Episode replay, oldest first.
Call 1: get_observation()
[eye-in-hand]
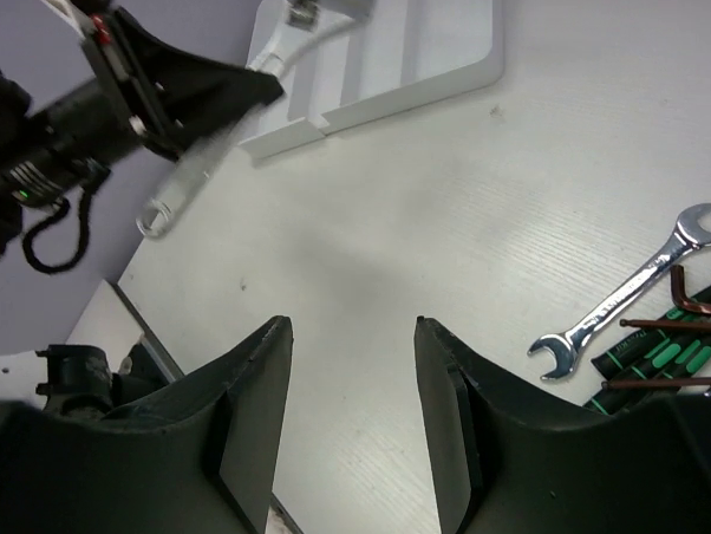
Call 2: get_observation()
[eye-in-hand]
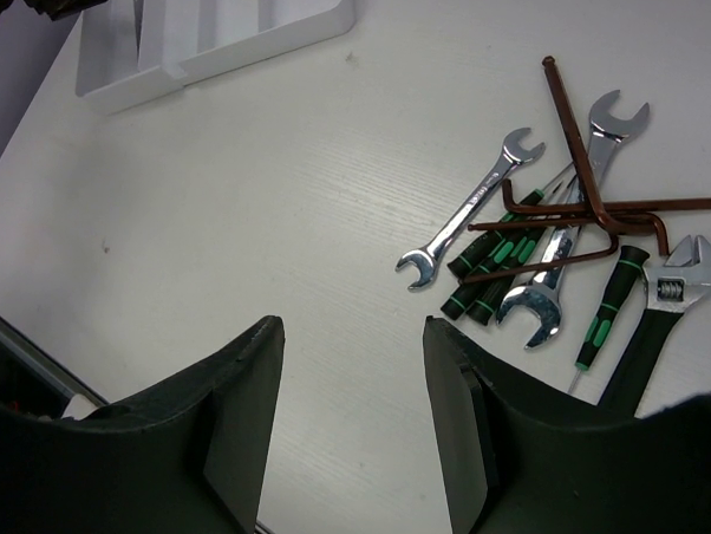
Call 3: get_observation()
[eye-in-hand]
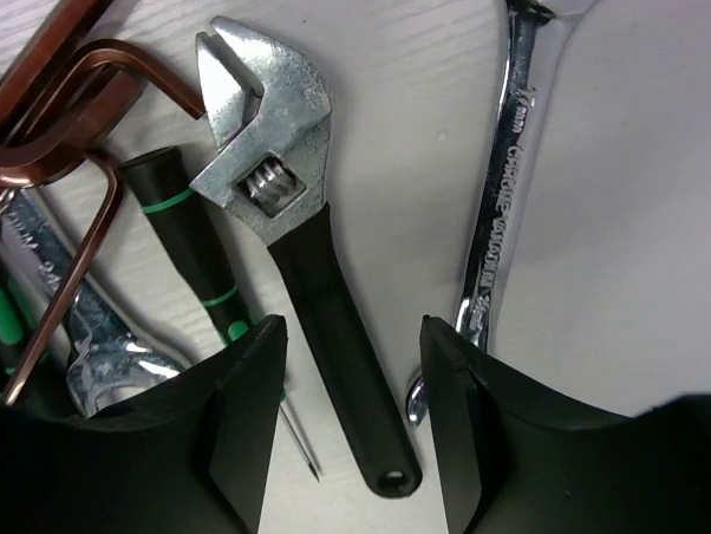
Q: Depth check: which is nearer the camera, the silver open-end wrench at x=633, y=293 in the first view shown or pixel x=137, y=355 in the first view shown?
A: For the silver open-end wrench at x=633, y=293 in the first view shown versus pixel x=137, y=355 in the first view shown, closer to the camera is the silver open-end wrench at x=633, y=293 in the first view shown.
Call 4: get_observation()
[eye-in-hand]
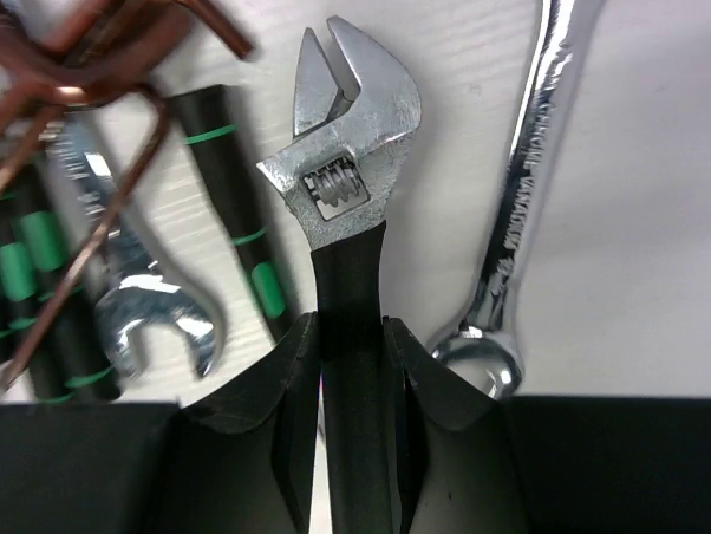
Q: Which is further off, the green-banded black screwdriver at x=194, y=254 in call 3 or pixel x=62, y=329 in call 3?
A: Of the green-banded black screwdriver at x=194, y=254 in call 3 and pixel x=62, y=329 in call 3, the one sitting further away is pixel x=62, y=329 in call 3.
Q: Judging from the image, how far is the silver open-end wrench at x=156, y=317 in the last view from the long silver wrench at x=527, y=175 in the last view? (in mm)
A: Measured point to point, the silver open-end wrench at x=156, y=317 in the last view and the long silver wrench at x=527, y=175 in the last view are 140 millimetres apart.
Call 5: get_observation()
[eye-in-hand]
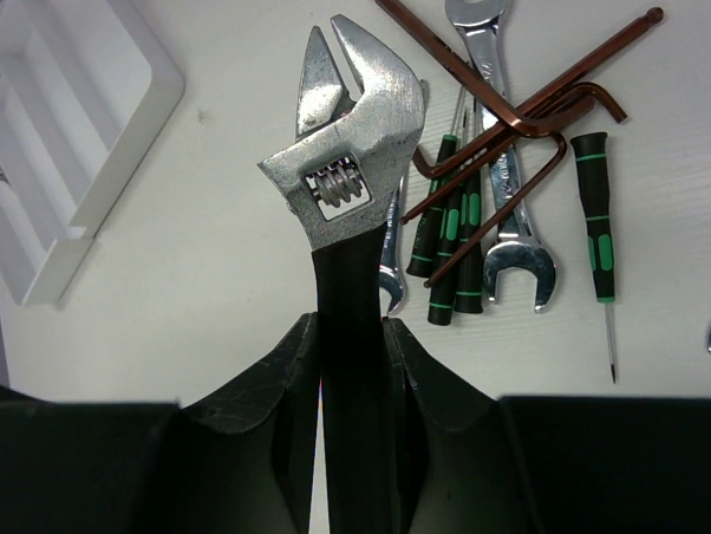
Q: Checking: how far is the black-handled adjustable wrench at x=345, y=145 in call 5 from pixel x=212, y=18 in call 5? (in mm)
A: Going straight from the black-handled adjustable wrench at x=345, y=145 in call 5 to pixel x=212, y=18 in call 5 covers 362 millimetres.
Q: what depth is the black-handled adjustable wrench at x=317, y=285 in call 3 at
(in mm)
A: Along the camera's viewing axis, the black-handled adjustable wrench at x=317, y=285 in call 3 is 151 millimetres out.
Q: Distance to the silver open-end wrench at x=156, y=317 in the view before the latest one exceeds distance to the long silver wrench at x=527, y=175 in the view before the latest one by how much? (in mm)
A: Depth-wise, the silver open-end wrench at x=156, y=317 in the view before the latest one exceeds the long silver wrench at x=527, y=175 in the view before the latest one by 26 millimetres.
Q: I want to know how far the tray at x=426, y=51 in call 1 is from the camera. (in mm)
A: Seen from the camera, the tray at x=426, y=51 in call 1 lies at a depth of 526 millimetres.
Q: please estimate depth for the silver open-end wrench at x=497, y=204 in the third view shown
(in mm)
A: The picture puts the silver open-end wrench at x=497, y=204 in the third view shown at a depth of 145 millimetres.
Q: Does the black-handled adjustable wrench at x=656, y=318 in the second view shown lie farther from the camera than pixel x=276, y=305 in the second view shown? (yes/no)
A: No
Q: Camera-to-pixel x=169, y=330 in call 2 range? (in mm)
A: Looking through the camera, pixel x=169, y=330 in call 2 is about 479 millimetres away.
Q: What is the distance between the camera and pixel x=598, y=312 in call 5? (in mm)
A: The z-distance from the camera to pixel x=598, y=312 in call 5 is 275 millimetres.
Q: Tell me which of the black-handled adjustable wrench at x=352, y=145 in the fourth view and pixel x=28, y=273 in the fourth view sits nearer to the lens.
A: Of the black-handled adjustable wrench at x=352, y=145 in the fourth view and pixel x=28, y=273 in the fourth view, the one in front from the camera's view is the black-handled adjustable wrench at x=352, y=145 in the fourth view.
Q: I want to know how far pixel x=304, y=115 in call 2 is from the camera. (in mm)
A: From where the picture was taken, pixel x=304, y=115 in call 2 is about 487 millimetres away.
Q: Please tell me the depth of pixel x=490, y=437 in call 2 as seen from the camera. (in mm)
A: From where the picture was taken, pixel x=490, y=437 in call 2 is about 77 millimetres away.
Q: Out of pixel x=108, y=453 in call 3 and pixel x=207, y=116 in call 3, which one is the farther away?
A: From the camera's viewpoint, the farther of pixel x=108, y=453 in call 3 and pixel x=207, y=116 in call 3 is pixel x=207, y=116 in call 3.
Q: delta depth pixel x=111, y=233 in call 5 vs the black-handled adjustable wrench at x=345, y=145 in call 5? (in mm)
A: Along the optical axis, pixel x=111, y=233 in call 5 is offset behind the black-handled adjustable wrench at x=345, y=145 in call 5 by 383 millimetres.
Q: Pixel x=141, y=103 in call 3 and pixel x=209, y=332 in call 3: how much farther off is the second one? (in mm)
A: With pixel x=141, y=103 in call 3 set to zero depth, pixel x=209, y=332 in call 3 sits at 34 millimetres.
